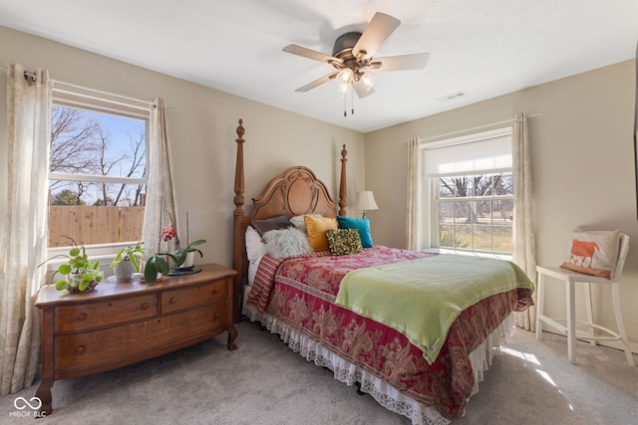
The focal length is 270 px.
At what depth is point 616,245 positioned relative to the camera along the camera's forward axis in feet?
7.46

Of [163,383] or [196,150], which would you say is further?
[196,150]

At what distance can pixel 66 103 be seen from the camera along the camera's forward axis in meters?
2.25

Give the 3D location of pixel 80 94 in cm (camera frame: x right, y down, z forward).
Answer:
(-197, -98, 224)

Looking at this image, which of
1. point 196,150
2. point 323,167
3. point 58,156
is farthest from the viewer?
point 323,167

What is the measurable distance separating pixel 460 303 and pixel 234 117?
9.49 ft

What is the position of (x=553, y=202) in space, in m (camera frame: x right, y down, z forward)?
(2.44, -0.10, 2.82)

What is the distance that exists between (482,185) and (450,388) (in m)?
2.88

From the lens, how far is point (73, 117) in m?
2.32

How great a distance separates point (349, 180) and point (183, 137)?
2.57 metres

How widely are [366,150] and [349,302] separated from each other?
134 inches

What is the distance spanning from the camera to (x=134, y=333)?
1.87m

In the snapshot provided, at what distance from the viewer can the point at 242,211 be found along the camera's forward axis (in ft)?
9.89

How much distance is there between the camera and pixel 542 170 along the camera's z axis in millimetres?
2889

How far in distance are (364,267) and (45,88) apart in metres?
2.76

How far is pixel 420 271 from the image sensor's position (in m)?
1.99

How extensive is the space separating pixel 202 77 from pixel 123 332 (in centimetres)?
237

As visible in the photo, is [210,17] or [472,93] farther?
[472,93]

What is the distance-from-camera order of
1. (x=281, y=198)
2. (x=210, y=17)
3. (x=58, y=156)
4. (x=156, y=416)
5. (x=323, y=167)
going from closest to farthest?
(x=156, y=416)
(x=210, y=17)
(x=58, y=156)
(x=281, y=198)
(x=323, y=167)

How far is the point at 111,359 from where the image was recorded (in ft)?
5.85

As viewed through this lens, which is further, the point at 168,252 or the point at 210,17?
the point at 168,252

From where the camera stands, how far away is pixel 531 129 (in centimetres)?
296

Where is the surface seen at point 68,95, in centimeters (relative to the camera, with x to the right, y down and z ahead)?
(-206, -96, 222)
